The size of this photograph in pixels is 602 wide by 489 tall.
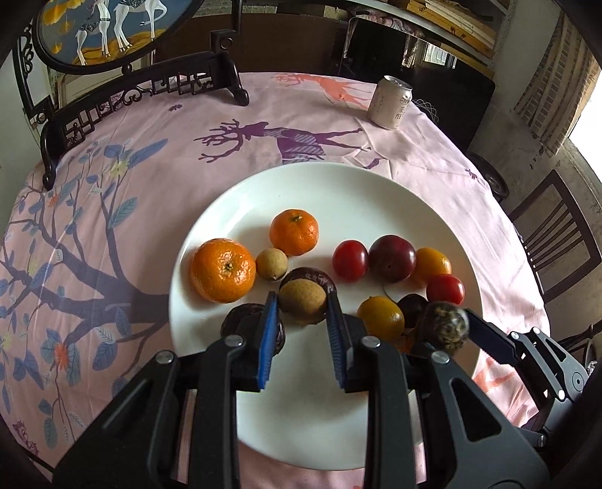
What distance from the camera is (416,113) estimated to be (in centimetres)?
42.3

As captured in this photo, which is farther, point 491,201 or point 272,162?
point 491,201

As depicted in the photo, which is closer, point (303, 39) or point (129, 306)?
point (129, 306)

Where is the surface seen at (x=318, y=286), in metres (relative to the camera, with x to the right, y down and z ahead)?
(0.010, 0.026, 0.125)

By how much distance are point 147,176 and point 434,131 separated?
0.508 metres

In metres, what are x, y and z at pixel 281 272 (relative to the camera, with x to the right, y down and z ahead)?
(-0.013, 0.024, 0.161)

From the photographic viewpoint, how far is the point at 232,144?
263mm

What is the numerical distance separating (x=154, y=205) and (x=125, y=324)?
0.119 meters

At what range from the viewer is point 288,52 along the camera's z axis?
30.07 inches

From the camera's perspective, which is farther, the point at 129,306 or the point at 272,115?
the point at 272,115

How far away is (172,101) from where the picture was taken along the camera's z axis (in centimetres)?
32.7

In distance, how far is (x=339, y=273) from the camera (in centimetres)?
17.5

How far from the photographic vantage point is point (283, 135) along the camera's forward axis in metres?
0.288

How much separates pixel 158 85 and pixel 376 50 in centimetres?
265.8

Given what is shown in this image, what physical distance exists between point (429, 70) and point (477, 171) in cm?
207.6

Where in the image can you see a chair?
(557,233)

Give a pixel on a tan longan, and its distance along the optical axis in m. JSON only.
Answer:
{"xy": [303, 307], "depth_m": 0.115}

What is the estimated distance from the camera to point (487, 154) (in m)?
1.046

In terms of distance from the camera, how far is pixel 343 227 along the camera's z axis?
21.2 centimetres

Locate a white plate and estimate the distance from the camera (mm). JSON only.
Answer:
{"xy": [338, 195], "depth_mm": 221}
